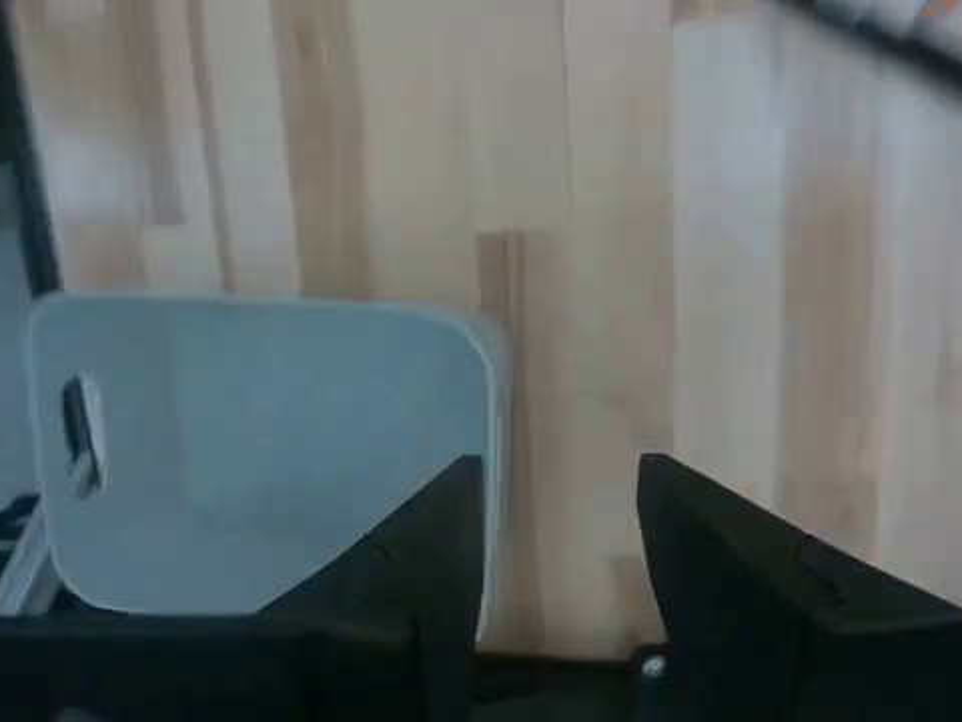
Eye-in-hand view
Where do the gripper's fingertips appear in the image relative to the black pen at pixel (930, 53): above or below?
In the image, the gripper's fingertips are below the black pen at pixel (930, 53).
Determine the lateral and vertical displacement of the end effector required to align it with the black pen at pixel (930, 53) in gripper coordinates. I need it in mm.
Move the gripper 148 millimeters to the right and 79 millimeters up.
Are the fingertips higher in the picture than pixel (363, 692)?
Yes.
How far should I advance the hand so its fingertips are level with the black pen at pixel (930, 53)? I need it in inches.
That'd be 6.6 inches.
